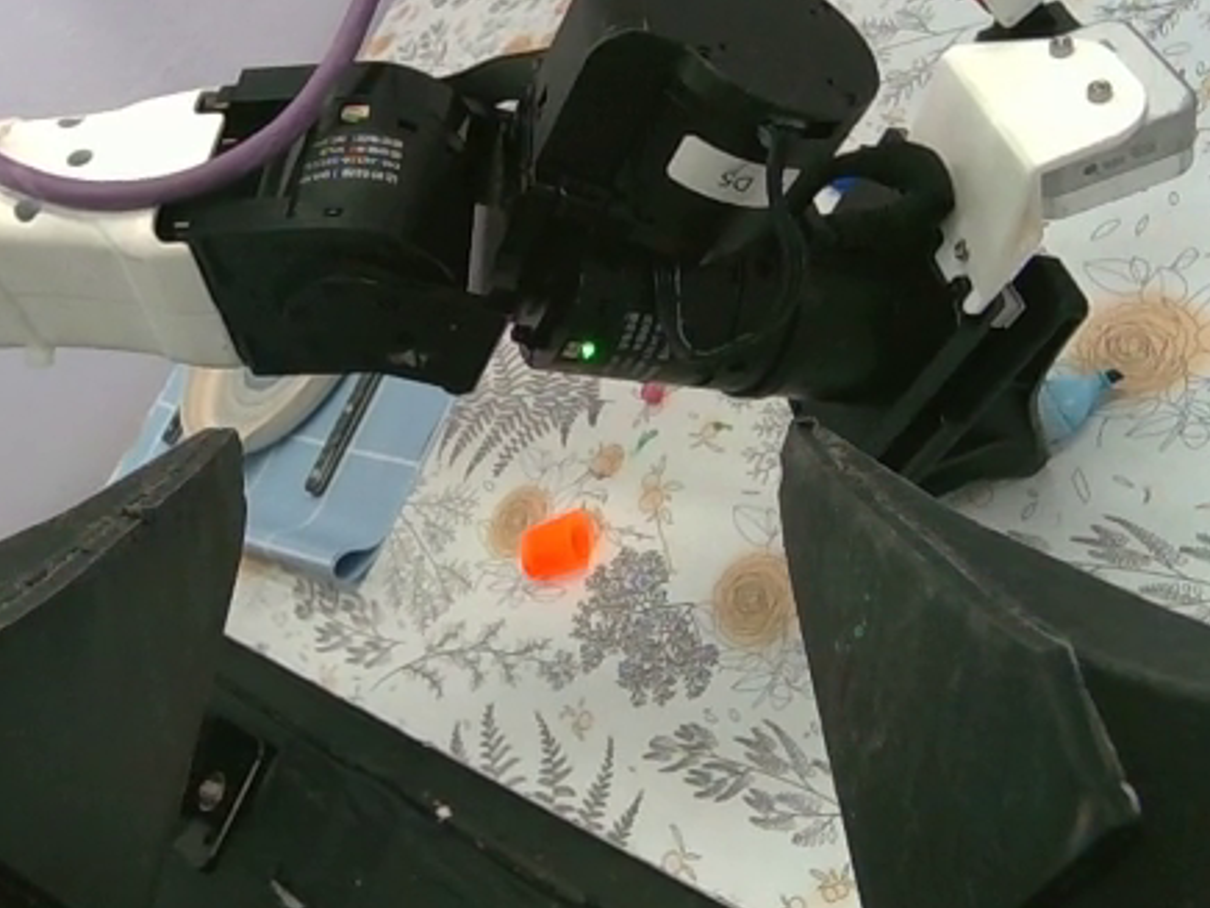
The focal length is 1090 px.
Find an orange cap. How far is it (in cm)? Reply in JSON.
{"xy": [556, 551], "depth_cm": 51.2}
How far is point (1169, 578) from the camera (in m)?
0.346
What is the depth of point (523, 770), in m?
0.466
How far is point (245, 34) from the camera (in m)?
0.985
